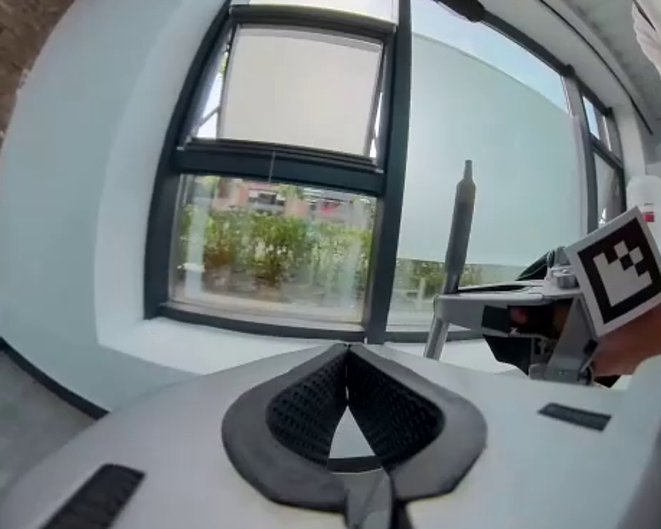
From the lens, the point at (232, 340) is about 0.731 m away.
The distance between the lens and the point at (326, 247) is 0.908 m.
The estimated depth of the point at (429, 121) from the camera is 0.863 m.
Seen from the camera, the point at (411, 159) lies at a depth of 0.880 m.
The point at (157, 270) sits 0.752 m from the camera.
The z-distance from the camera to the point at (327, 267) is 0.920 m.
